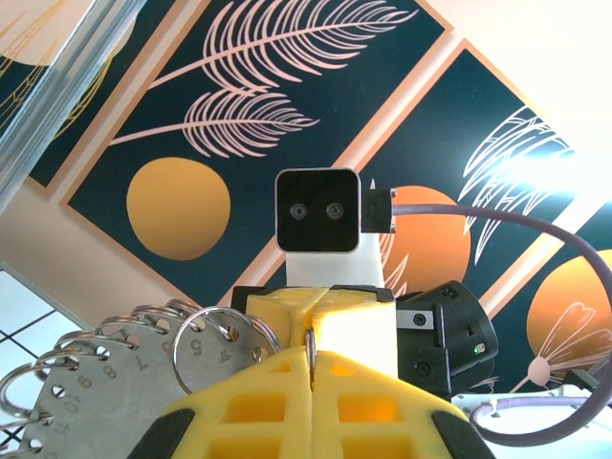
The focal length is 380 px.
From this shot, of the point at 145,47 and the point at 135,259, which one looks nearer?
the point at 145,47

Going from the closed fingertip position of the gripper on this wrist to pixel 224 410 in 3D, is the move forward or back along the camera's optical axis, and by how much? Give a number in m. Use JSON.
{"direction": "back", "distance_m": 0.028}

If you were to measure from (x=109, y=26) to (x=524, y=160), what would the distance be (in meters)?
0.689

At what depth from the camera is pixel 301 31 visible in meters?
0.586

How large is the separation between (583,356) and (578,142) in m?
0.384

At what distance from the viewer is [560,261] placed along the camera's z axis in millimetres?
647

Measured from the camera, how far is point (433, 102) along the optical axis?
0.601 meters

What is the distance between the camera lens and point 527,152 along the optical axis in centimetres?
61.3

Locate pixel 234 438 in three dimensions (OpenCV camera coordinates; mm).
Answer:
(-11, 32, 59)

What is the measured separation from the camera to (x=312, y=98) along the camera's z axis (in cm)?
60.5

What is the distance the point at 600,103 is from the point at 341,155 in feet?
1.368

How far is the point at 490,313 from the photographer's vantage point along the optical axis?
667 mm

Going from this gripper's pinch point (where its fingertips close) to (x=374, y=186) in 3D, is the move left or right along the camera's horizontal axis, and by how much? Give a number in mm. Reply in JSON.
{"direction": "right", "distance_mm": 115}

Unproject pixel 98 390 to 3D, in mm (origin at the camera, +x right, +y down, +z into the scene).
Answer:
(-69, 53, 125)

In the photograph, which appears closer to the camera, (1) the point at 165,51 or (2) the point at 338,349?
(2) the point at 338,349

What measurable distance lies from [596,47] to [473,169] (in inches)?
10.03

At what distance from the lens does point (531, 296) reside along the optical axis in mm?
660

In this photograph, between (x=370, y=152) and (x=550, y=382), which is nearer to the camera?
(x=370, y=152)

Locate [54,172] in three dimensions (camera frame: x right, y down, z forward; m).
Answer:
(-0.423, -0.100, 0.634)

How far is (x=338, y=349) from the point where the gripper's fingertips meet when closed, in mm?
11

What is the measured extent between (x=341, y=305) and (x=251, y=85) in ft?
1.837

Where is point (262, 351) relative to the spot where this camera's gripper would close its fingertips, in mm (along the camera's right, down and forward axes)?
(-13, 0, 15)

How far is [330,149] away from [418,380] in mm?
498

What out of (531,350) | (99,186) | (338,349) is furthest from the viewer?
(531,350)

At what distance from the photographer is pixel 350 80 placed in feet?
1.962

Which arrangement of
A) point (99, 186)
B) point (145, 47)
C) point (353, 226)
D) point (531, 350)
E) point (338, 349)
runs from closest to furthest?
1. point (338, 349)
2. point (353, 226)
3. point (145, 47)
4. point (99, 186)
5. point (531, 350)

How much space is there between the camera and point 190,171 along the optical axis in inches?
24.85
